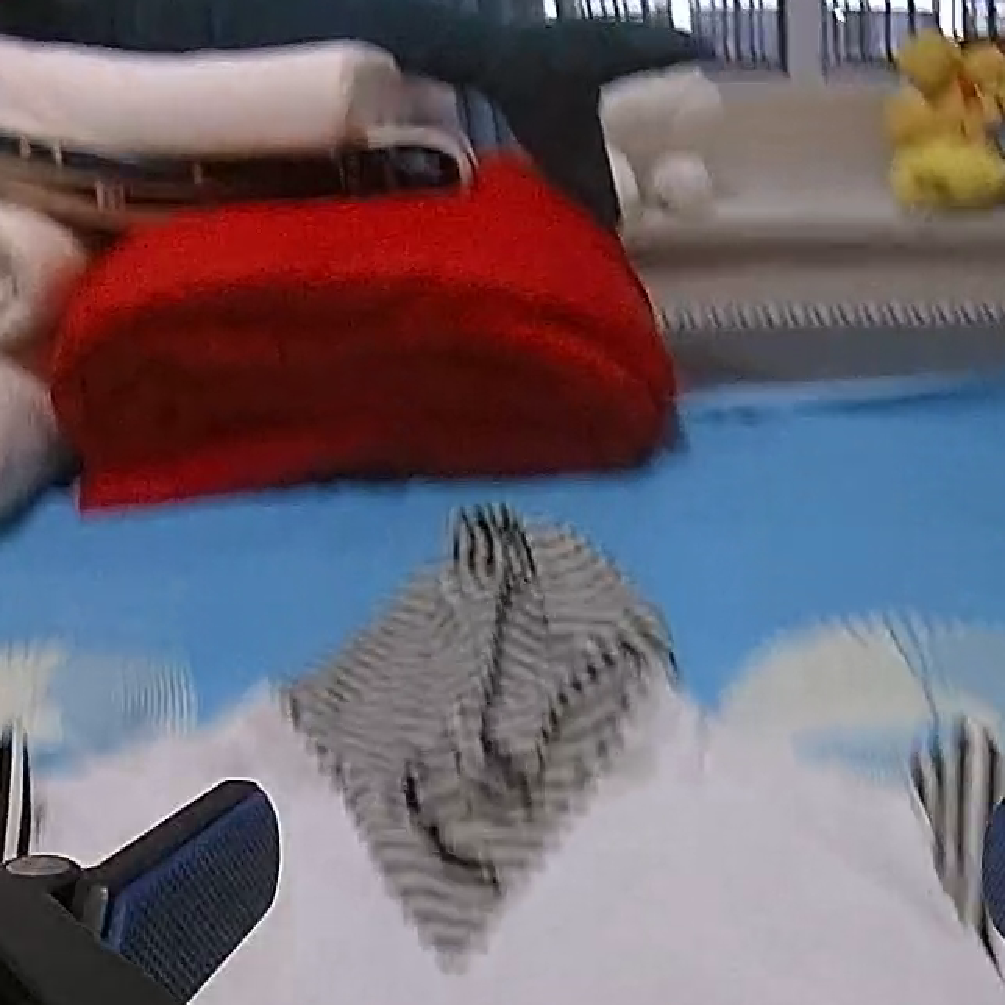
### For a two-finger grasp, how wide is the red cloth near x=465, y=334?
10 inches

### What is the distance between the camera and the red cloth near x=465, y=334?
38 inches

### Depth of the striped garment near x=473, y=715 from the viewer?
26 inches

